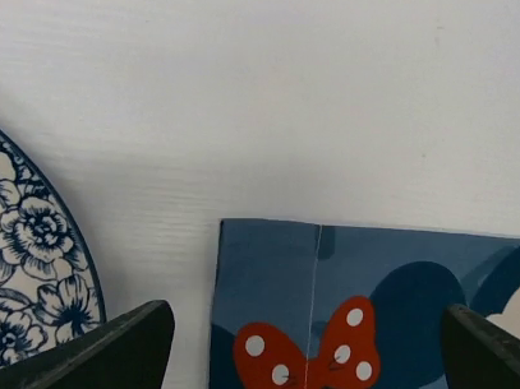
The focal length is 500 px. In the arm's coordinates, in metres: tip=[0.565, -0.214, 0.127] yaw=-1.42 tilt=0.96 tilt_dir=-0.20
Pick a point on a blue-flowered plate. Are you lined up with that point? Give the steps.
Blue-flowered plate: pixel (10, 286)
Where the gripper would land if it went straight down: (226, 292)
Offset right in the picture ≈ -0.086 m
Offset up in the picture ≈ 0.005 m
Picture right, in the arm's axes = (cos(yaw), sin(yaw)) = (cos(-1.42), sin(-1.42)) = (0.150, -0.989)
Picture up, in the arm's axes = (-sin(yaw), cos(yaw)) = (0.989, 0.150)
Move = offset right * picture right + offset up * picture up = -0.086 * (0.150, -0.989) + 0.005 * (0.989, 0.150) = (-0.008, 0.086) m
Goal = tip + move = (0.565, -0.214) + (-0.008, 0.086) = (0.557, -0.128) m
Length of the move = sqrt((-0.008)^2 + 0.086^2) = 0.086 m
Lined up (within 0.02 m)? 0.086 >= 0.02, so no
